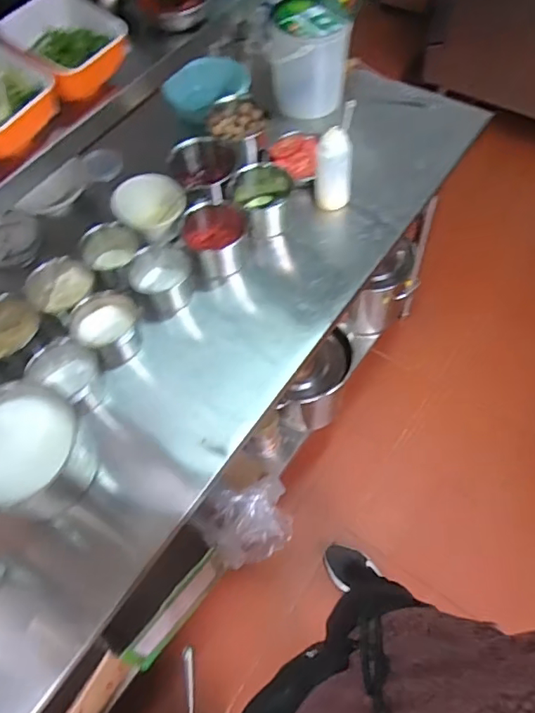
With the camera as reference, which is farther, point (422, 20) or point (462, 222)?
point (422, 20)

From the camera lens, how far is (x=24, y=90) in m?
0.82

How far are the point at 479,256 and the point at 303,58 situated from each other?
0.98 meters

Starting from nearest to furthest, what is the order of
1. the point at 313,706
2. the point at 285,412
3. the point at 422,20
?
the point at 313,706 < the point at 285,412 < the point at 422,20

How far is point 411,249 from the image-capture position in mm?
1571

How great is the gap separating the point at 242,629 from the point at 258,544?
41.8cm

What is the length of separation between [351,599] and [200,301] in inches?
26.65

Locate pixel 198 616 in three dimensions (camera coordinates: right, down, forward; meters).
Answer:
(-0.191, 0.722, 1.438)

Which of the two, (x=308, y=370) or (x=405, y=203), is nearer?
(x=405, y=203)

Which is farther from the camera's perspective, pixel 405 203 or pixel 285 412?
pixel 285 412

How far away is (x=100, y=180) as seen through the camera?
1.18 m

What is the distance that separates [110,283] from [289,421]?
0.68 meters

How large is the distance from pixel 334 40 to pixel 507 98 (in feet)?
4.36

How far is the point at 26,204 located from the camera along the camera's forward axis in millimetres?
1139

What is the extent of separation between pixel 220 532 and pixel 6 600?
475 millimetres

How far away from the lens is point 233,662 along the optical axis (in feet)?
4.61

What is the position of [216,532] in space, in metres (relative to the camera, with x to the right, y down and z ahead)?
(-0.114, 0.395, 1.170)

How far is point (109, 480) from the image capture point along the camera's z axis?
0.90 m

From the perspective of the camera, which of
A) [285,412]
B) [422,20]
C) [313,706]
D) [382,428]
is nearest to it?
[313,706]

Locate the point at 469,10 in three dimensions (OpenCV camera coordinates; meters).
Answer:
(0.786, -1.341, 2.087)

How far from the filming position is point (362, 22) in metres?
2.31

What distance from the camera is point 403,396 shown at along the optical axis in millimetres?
1790

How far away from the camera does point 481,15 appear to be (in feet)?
6.80
